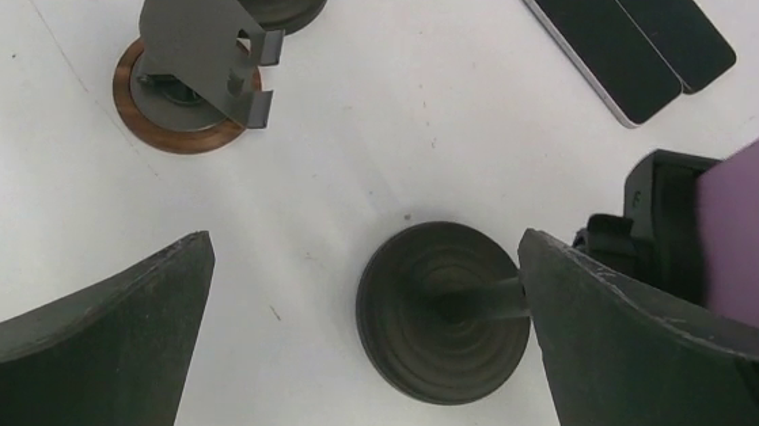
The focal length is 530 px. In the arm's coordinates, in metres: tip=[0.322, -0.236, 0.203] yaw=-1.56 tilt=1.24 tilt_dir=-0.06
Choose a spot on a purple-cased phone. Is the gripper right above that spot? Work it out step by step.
Purple-cased phone: at (750, 232)
Spot straight below the gripper: (307, 301)
Offset right in the picture ~ 0.084 m
Offset up in the picture ~ -0.007 m (as if seen from straight overhead; perspective puts the point's pixel above the landing spot)
Picture right, in the arm's axes = (cos(yaw), sin(yaw)) = (cos(-1.56), sin(-1.56)) = (0.011, -1.000)
Picture up, in the arm's axes = (-sin(yaw), cos(yaw)) = (1.000, 0.011)
Move = offset right * picture right + offset up * picture up = 0.084 * (0.011, -1.000) + (-0.007) * (1.000, 0.011) = (-0.006, -0.084) m
Goal = tip + move = (0.322, -0.236) + (-0.006, -0.084) = (0.316, -0.320) m
Distance to move = sqrt((-0.006)**2 + (-0.084)**2) = 0.084 m
Lined up (within 0.02 m)? 0.084 >= 0.02, so no
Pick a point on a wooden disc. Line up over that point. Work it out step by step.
Wooden disc: at (131, 111)
Spot straight below the gripper: (307, 301)
Offset right in the picture ~ -0.116 m
Offset up in the picture ~ 0.113 m
Picture right, in the arm's axes = (cos(yaw), sin(yaw)) = (cos(-1.56), sin(-1.56)) = (0.011, -1.000)
Picture up, in the arm's axes = (-sin(yaw), cos(yaw)) = (1.000, 0.011)
Move = offset right * picture right + offset up * picture up = -0.116 * (0.011, -1.000) + 0.113 * (1.000, 0.011) = (0.112, 0.117) m
Goal = tip + move = (0.322, -0.236) + (0.112, 0.117) = (0.434, -0.119) m
Distance to move = sqrt(0.112**2 + 0.117**2) = 0.162 m
Lined up before moving (within 0.02 m)? 0.162 >= 0.02, so no
